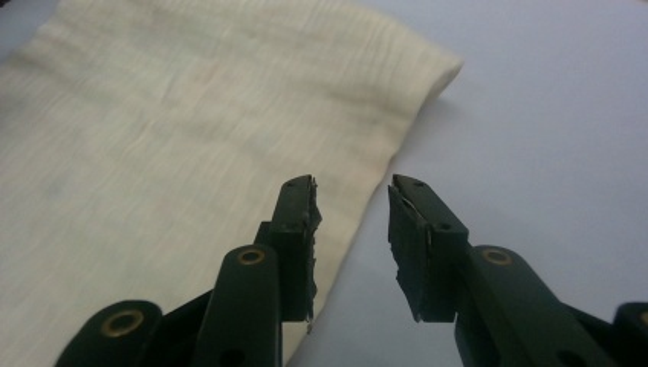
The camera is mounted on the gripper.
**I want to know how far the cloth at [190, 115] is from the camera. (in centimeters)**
Roughly 20.8 centimeters from the viewpoint.

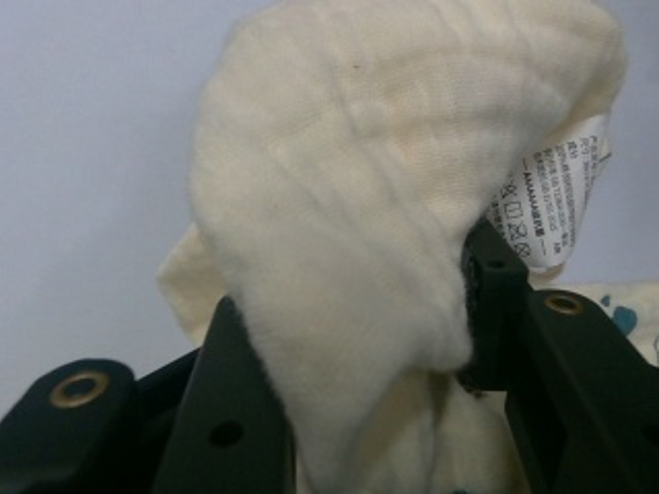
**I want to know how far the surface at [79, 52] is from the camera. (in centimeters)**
Roughly 22.4 centimeters from the viewpoint.

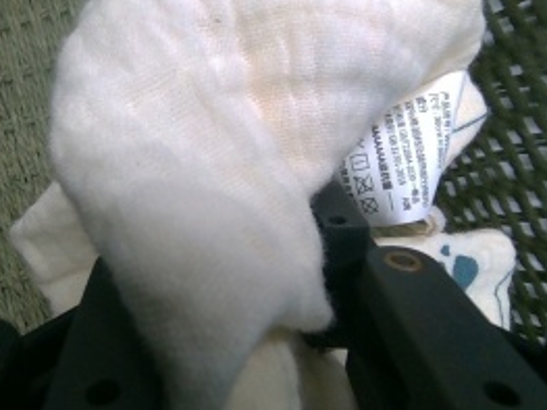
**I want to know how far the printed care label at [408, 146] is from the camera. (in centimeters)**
Roughly 11.5 centimeters from the viewpoint.

